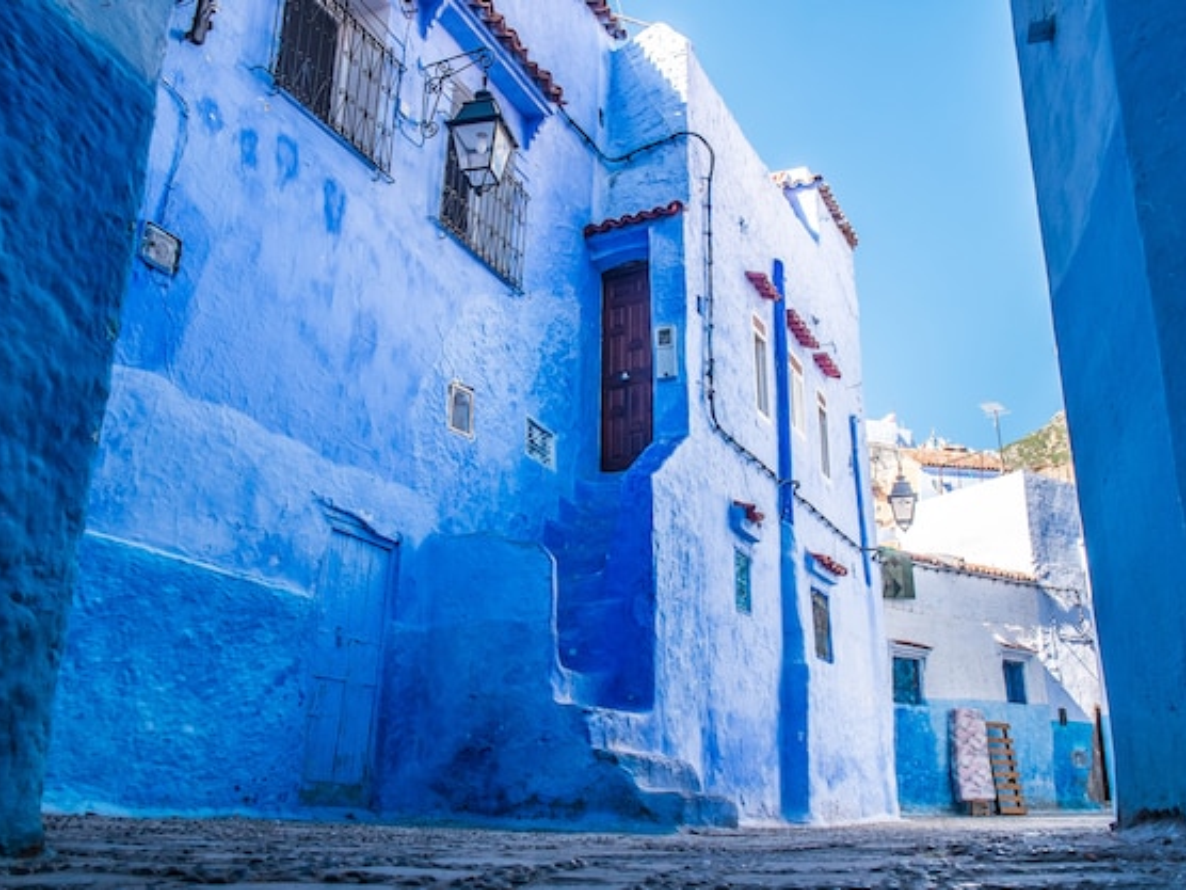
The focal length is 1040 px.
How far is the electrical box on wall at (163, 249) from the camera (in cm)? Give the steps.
Endpoints: (140, 240), (180, 258)
Physical size: about 27.3 cm
Size in the image = sqrt((180 - 140)^2 + (258 - 240)^2) = 44 px
Distance from the camera = focal length * physical size / size in the image = 1040 * 27.3 / 44 = 645.3 cm
